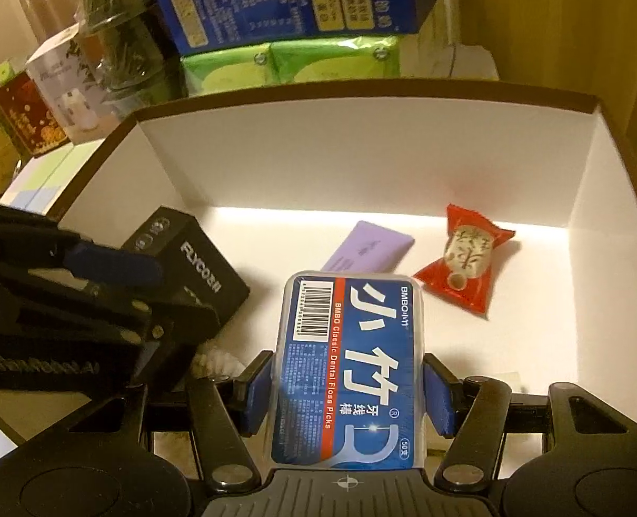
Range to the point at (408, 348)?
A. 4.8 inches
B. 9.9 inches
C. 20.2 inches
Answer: A.
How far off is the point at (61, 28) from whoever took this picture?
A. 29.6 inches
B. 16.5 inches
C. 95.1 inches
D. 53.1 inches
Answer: D.
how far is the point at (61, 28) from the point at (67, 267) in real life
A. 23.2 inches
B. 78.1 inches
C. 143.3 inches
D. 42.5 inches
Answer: B.
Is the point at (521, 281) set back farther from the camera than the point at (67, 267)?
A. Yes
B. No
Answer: A.
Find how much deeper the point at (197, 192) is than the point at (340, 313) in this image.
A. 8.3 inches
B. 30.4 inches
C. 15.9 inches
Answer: A.
